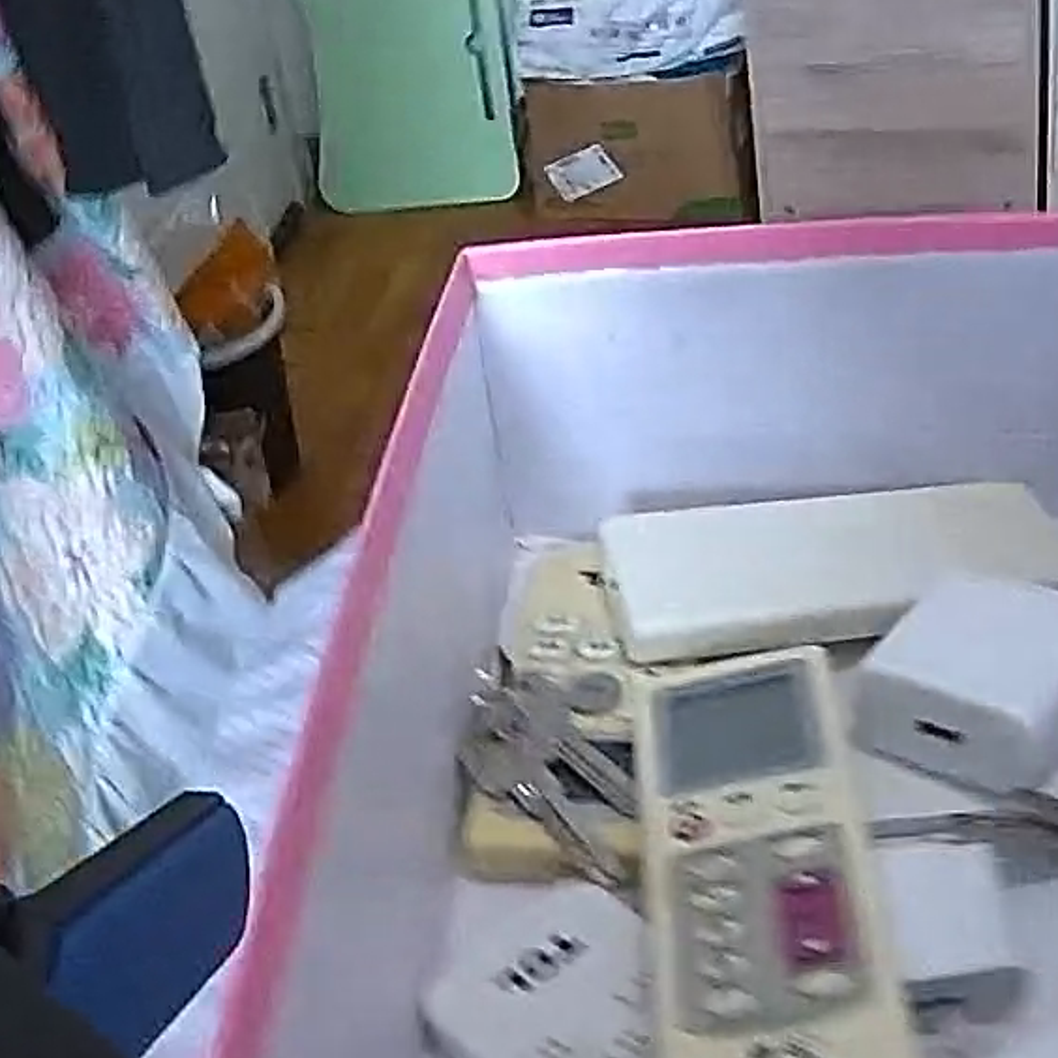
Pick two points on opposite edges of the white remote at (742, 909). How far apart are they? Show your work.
True size ~ 5.1 cm
Endpoints: (648, 925), (876, 887)
Size in the image = sqrt((876 - 648)**2 + (925 - 887)**2) = 231 px
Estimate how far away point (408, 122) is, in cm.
245.6
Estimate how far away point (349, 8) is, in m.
2.35
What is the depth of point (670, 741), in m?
0.35
